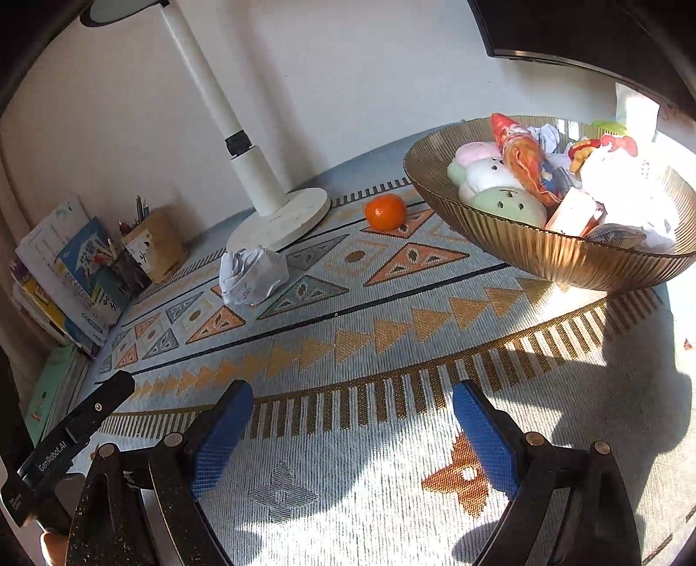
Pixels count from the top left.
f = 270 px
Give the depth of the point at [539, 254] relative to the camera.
~9.8 centimetres.
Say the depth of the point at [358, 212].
~30.0 centimetres.
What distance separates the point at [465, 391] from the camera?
~10.0 centimetres.
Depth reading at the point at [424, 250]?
~21.6 centimetres.
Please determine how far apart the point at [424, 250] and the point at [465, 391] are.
~14.4 centimetres.
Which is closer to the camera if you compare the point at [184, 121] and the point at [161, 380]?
The point at [161, 380].
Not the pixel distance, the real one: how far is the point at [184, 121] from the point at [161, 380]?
~39.8 centimetres.
